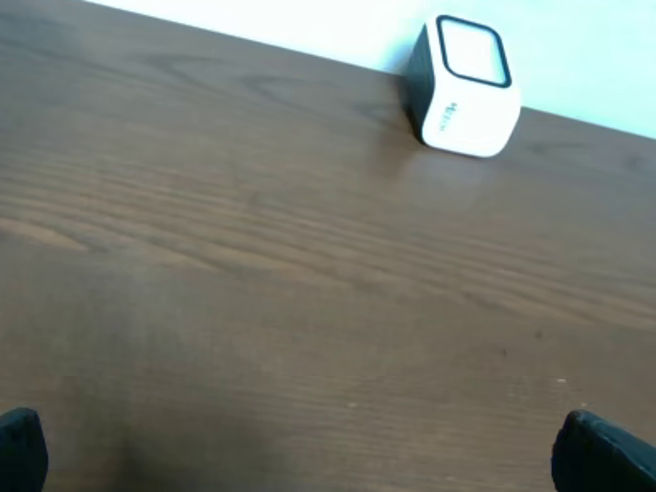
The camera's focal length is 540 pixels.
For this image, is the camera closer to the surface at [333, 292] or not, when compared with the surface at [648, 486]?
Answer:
No
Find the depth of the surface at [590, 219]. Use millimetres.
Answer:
506
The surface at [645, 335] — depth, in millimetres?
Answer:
402
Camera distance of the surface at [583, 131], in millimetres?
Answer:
670
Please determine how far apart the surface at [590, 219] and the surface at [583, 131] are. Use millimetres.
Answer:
211
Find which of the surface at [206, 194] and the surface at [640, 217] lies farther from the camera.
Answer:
surface at [640, 217]
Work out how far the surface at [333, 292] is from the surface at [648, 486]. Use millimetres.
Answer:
265
